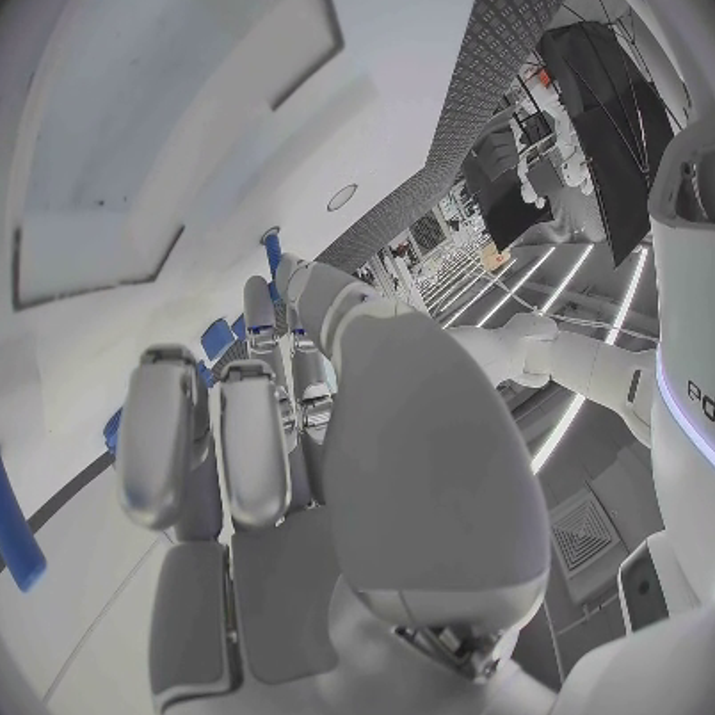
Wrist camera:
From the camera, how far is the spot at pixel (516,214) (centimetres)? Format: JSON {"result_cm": 276.3}
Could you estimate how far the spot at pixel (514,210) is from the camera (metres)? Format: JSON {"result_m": 2.741}
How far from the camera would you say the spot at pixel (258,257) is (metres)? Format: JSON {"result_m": 0.124}
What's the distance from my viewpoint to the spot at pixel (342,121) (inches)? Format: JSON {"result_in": 2.7}
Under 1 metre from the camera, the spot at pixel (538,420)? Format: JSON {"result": false}
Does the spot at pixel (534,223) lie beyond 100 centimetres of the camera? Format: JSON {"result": true}
